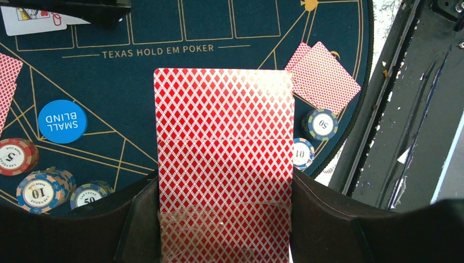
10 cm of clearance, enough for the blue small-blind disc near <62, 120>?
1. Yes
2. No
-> 1
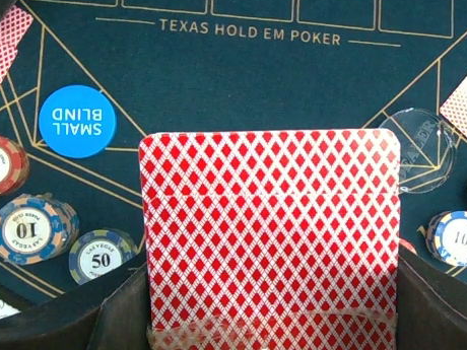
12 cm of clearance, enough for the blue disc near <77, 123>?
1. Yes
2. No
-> 1
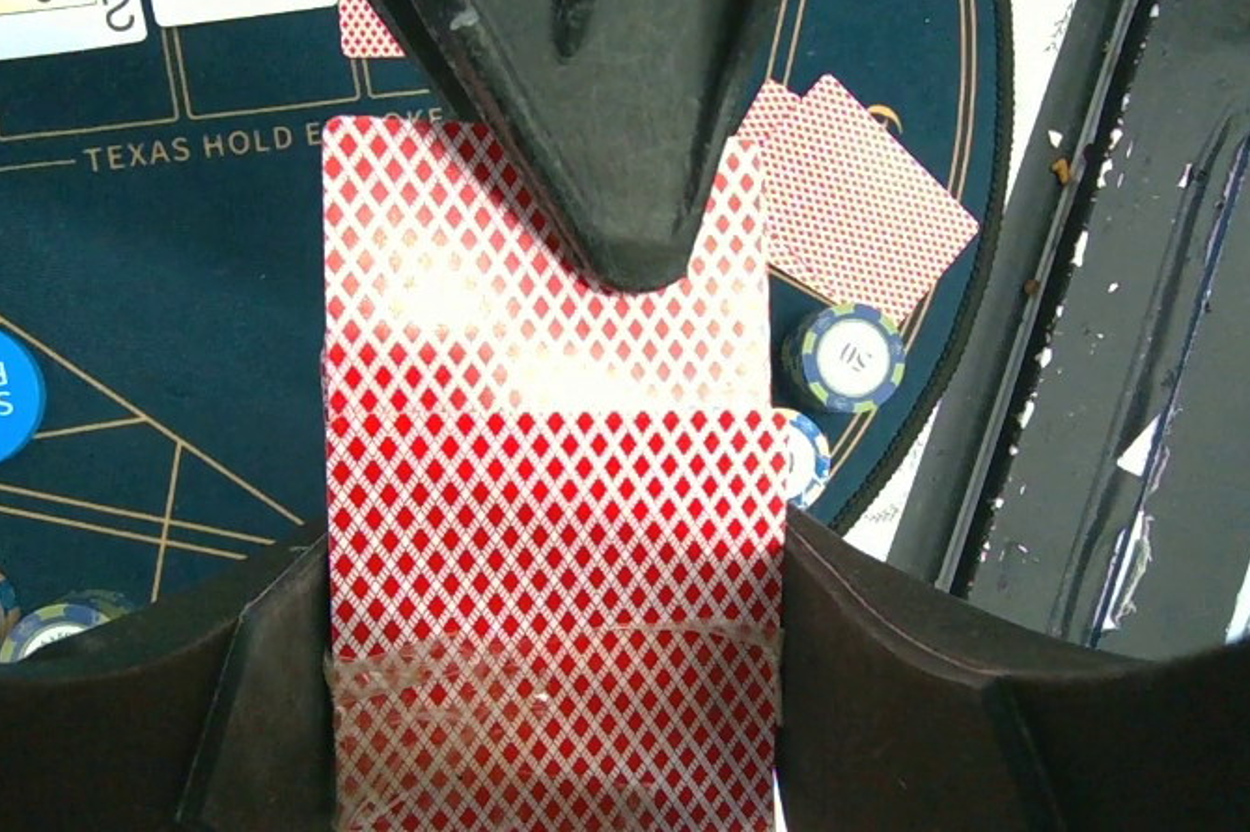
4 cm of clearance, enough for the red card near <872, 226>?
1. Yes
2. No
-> 2
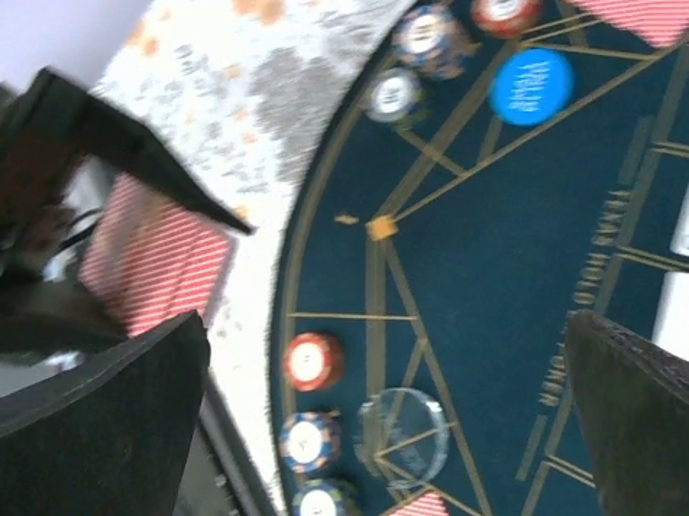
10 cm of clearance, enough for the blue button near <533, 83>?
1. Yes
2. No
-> 1
